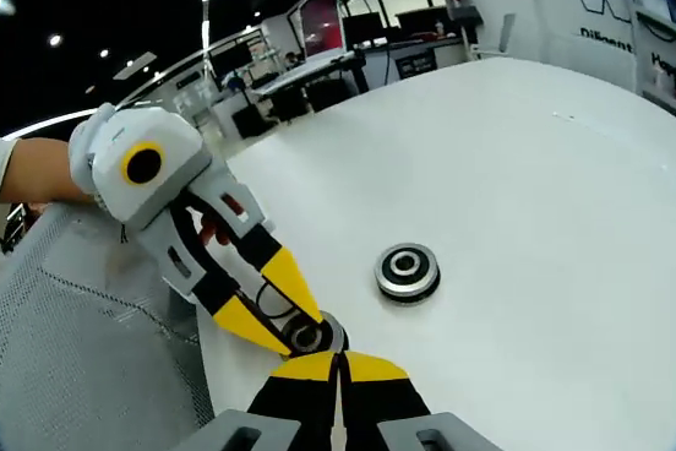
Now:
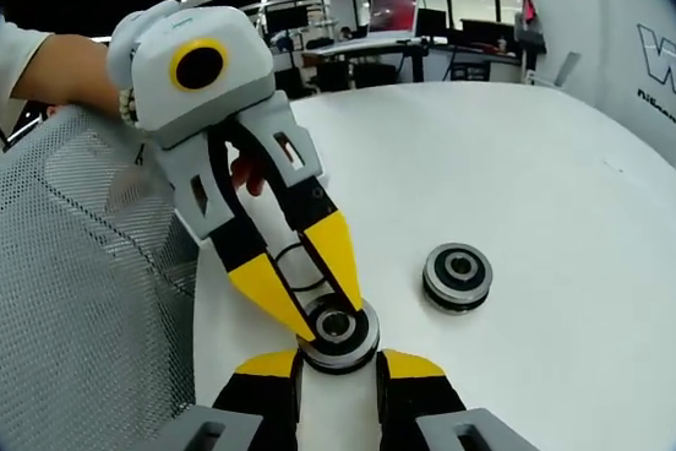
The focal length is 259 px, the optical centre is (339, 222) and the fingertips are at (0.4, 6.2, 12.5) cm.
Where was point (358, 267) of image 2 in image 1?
[309, 290]
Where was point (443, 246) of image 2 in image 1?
[388, 250]
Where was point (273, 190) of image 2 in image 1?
[232, 242]
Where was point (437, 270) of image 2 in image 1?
[385, 272]
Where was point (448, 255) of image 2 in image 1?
[393, 257]
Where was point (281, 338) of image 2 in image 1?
[270, 358]
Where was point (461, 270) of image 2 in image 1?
[405, 267]
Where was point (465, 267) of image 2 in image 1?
[410, 263]
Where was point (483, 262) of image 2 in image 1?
[426, 255]
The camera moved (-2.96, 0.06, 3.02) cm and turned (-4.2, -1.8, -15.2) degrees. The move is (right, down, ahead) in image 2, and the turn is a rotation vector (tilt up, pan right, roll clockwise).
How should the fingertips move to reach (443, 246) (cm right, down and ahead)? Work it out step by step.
Match in image 1: (388, 250)
Lens distortion: too large to triangulate
Depth ~ 14.9 cm
Right of the camera ~ 6.4 cm
Down from the camera ~ 1.5 cm
From the fingertips = (right, down, depth) - fingertips = (6.4, 1.5, 14.9) - (0.4, 6.2, 12.5) = (6.0, -4.7, 2.4) cm
Is that point where the fingertips would close? no
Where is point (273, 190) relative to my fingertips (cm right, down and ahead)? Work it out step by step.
Match in image 1: (232, 242)
Lens distortion: too large to triangulate
Depth ~ 13.6 cm
Right of the camera = (x - centre x) * depth / focal length = (273 - 339) * 13.6 / 259 = -3.5 cm
Down from the camera = (y - centre y) * depth / focal length = (190 - 222) * 13.6 / 259 = -1.7 cm
From the fingertips = (right, down, depth) - fingertips = (-3.5, -1.7, 13.6) - (0.4, 6.2, 12.5) = (-3.9, -7.9, 1.1) cm
Is that point where the fingertips would close? no
